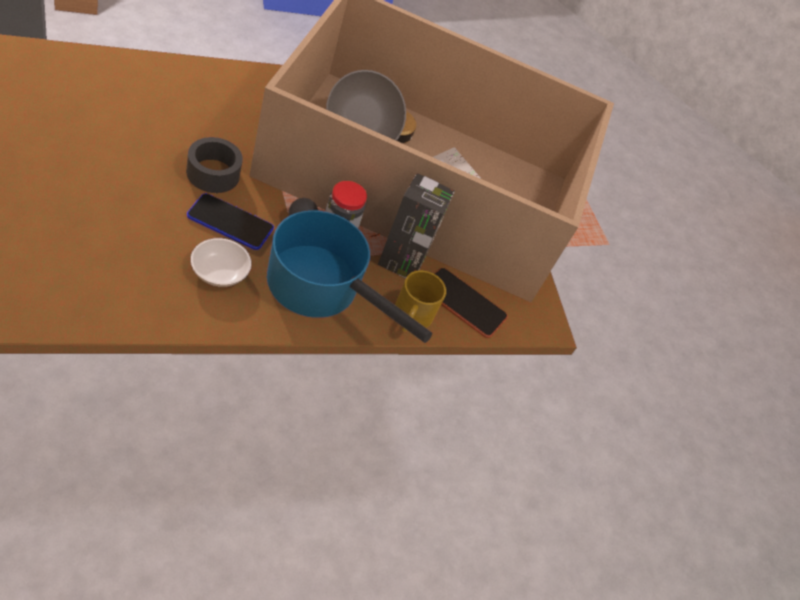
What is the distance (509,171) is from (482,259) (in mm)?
337

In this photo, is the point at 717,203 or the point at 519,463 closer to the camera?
the point at 519,463

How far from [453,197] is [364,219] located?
201mm

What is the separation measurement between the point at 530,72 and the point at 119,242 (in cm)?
87.8

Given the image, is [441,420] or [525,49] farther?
[525,49]

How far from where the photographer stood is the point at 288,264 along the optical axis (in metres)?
1.563

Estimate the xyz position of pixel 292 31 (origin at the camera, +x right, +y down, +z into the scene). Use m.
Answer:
(-0.436, -1.090, 3.498)

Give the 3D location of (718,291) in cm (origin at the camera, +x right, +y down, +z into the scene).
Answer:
(119.0, -3.2, 322.0)

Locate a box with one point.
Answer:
(415, 225)

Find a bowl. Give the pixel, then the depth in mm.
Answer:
(220, 262), 1527 mm

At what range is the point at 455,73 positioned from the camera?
1820 mm

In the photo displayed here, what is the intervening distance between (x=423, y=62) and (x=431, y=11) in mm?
2174

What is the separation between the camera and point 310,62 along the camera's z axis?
1703 mm

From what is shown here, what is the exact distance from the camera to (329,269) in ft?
5.189

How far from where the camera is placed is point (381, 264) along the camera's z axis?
5.311 feet

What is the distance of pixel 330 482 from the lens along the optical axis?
2338mm

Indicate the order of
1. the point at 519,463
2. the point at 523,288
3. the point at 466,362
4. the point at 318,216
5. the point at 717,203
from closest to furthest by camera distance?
the point at 318,216
the point at 523,288
the point at 519,463
the point at 466,362
the point at 717,203

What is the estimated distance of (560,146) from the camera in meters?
1.863

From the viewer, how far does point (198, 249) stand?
150.8 cm
